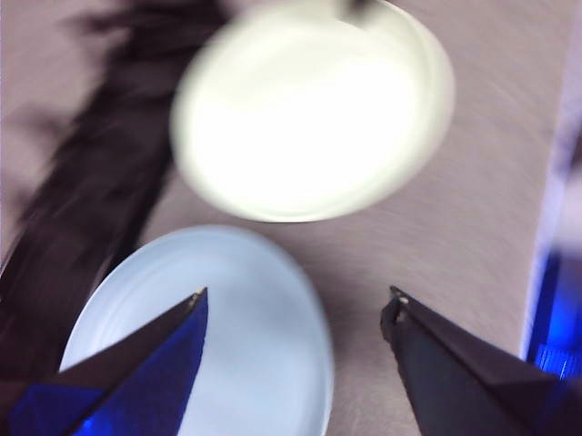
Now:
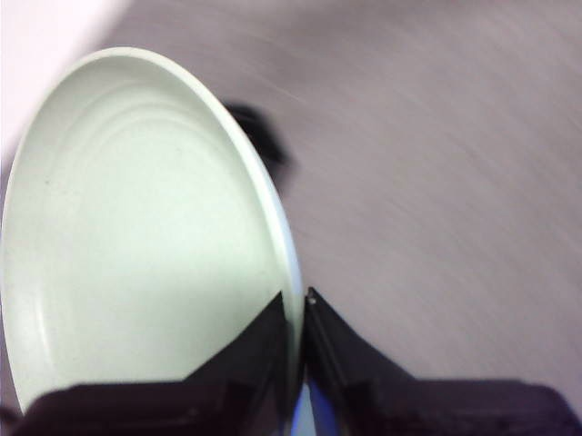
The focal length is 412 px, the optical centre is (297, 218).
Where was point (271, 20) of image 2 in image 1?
out of view
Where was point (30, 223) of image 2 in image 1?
out of view
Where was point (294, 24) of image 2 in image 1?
out of view
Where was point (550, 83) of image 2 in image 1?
out of view
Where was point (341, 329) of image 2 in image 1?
on the gripper
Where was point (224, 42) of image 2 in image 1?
out of view
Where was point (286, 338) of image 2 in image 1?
on the gripper
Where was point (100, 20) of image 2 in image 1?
out of view
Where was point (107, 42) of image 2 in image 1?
out of view
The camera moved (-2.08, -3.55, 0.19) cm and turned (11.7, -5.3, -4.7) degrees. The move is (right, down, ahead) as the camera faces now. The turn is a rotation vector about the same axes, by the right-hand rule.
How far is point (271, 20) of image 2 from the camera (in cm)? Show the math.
Match in image 1: out of view, so can't triangulate
Depth: about 55.1 cm
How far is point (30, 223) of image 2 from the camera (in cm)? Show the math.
Match in image 1: out of view, so can't triangulate
Depth: about 21.9 cm
